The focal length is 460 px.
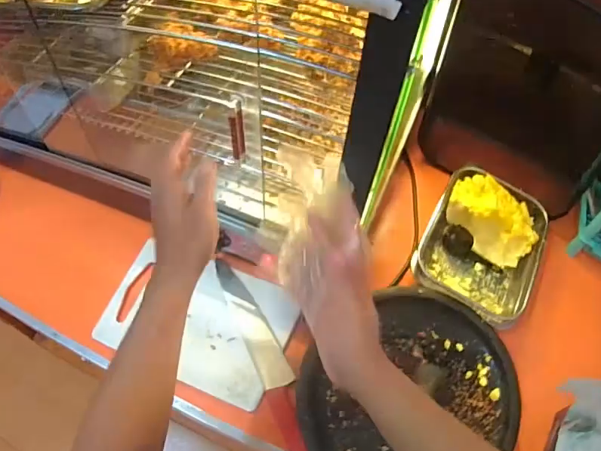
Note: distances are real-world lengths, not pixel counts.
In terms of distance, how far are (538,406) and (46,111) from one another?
1167 mm

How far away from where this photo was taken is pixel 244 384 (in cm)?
66.3

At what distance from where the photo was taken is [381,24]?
0.318 m

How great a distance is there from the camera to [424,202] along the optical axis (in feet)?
2.872

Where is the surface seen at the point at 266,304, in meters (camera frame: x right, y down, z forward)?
(-0.055, 0.127, 0.739)

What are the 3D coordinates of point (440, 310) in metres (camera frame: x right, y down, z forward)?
(0.226, 0.129, 0.711)

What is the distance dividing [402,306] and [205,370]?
1.055 feet

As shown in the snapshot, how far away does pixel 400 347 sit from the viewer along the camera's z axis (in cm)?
68.6

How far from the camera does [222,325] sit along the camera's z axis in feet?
2.347

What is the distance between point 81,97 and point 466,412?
0.967 metres

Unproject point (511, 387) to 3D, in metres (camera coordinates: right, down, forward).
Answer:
(0.336, 0.235, 0.637)

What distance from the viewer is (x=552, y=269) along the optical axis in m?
0.795

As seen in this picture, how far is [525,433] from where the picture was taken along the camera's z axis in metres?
0.652

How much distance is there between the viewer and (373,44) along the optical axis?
0.335 m

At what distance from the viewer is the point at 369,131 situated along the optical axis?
1.356 feet

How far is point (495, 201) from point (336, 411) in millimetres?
480
